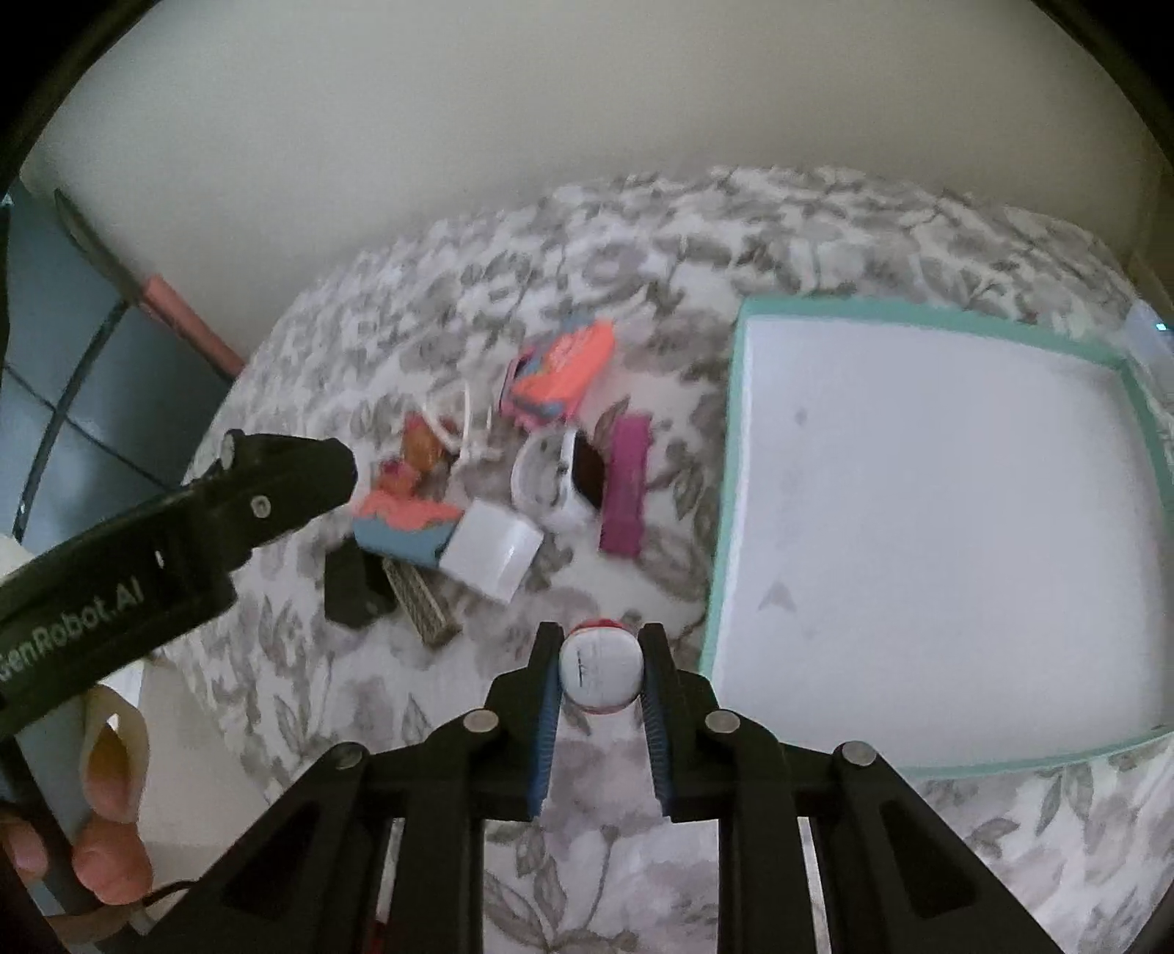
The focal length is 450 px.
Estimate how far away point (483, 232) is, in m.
0.463
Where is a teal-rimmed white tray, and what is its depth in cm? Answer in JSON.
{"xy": [731, 514], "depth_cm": 19.2}
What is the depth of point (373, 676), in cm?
24.7
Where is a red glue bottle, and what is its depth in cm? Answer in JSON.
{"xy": [602, 670], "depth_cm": 10.4}
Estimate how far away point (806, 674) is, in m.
0.172
